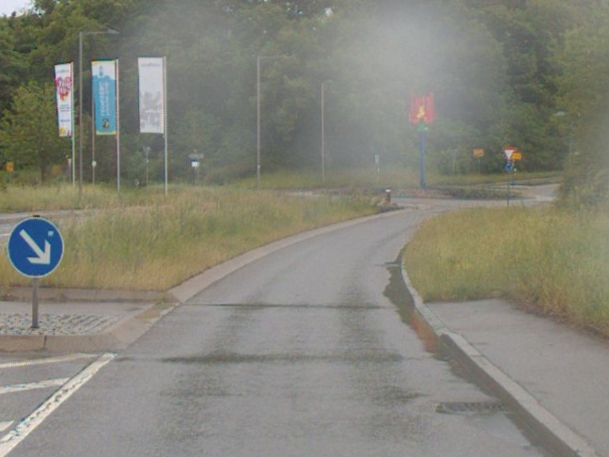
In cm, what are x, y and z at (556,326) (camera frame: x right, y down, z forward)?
(275, 102, 1671)

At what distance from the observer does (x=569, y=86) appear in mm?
40663

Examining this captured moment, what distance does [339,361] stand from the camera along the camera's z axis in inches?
554

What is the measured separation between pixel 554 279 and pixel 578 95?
20.9 m

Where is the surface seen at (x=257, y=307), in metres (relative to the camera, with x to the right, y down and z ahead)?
(-0.49, 0.79, 15.94)

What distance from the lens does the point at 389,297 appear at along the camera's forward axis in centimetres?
2409

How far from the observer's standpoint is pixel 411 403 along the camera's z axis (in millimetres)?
11308

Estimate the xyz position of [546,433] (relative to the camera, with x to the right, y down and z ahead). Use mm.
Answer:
(1560, 1264, 9886)

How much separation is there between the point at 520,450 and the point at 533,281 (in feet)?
39.8

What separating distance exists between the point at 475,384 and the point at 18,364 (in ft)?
13.1

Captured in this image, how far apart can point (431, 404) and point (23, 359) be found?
419cm

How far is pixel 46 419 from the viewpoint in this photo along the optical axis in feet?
33.1

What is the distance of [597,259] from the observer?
1922cm

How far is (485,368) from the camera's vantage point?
43.6 ft

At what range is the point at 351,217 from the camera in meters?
64.5

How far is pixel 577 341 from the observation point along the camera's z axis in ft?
48.8
